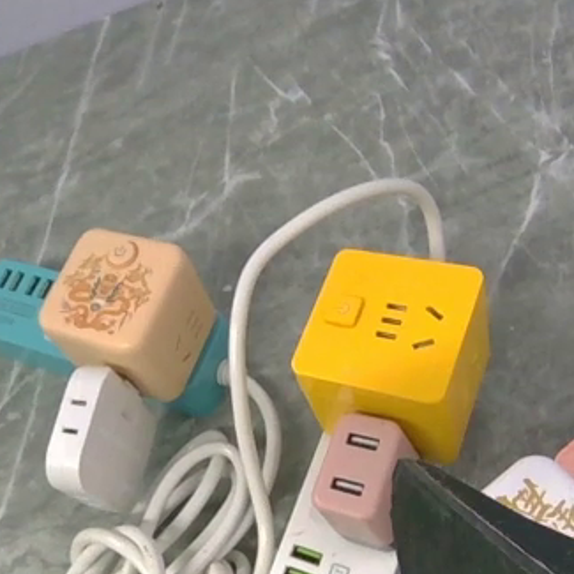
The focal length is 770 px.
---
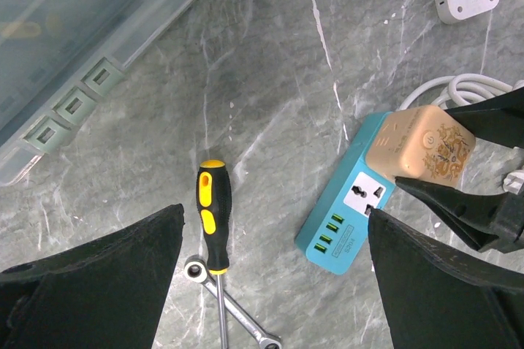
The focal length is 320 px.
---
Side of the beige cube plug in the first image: left.
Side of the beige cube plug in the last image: right.
